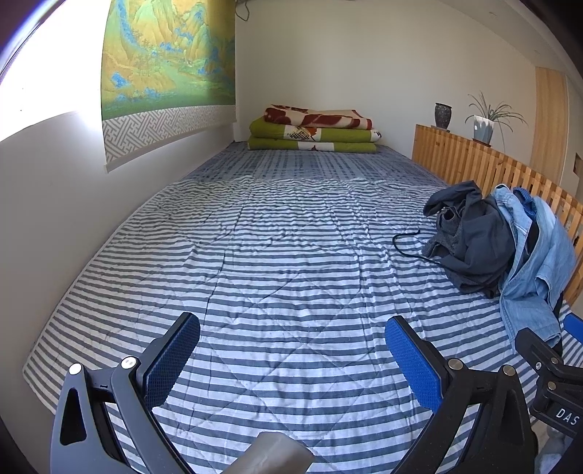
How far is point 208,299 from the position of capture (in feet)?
1.27

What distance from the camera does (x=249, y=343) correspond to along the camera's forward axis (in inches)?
12.60

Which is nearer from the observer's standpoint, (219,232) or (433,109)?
(219,232)

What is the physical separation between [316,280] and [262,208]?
36.0 centimetres

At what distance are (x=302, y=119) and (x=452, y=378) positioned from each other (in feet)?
5.81

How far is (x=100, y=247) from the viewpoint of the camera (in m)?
0.51

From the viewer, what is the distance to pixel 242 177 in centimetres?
96.6

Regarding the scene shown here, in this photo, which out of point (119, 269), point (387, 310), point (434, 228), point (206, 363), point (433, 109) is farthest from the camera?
point (433, 109)

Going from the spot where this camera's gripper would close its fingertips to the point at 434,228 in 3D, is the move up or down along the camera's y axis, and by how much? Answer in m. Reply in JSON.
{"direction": "up", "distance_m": 0.088}

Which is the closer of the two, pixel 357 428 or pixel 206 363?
pixel 357 428

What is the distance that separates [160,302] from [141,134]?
2.054 feet

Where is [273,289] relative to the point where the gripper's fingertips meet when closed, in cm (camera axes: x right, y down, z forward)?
(-3.6, 4.7, 28.5)

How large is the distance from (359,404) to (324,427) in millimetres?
56

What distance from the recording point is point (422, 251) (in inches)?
19.31

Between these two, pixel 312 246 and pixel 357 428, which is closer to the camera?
pixel 357 428

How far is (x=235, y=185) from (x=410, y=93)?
1.66 meters

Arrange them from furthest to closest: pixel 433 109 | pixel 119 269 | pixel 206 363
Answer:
1. pixel 433 109
2. pixel 119 269
3. pixel 206 363

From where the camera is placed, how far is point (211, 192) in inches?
33.56

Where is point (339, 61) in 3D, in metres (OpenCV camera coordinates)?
(0.377, -1.476, 1.315)

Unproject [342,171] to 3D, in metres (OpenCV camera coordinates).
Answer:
(0.250, -0.369, 1.059)

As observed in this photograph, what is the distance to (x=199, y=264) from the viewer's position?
0.47 meters

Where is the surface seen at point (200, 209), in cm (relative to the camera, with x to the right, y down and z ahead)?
(-31.3, -12.4, 71.3)

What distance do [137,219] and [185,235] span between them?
0.940 ft

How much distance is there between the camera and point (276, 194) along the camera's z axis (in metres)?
0.80

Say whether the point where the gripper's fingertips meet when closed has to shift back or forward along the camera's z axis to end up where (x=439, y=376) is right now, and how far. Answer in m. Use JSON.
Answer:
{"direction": "back", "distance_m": 0.074}

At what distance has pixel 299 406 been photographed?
23.6 cm

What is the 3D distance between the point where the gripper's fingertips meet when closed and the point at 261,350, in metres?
0.22
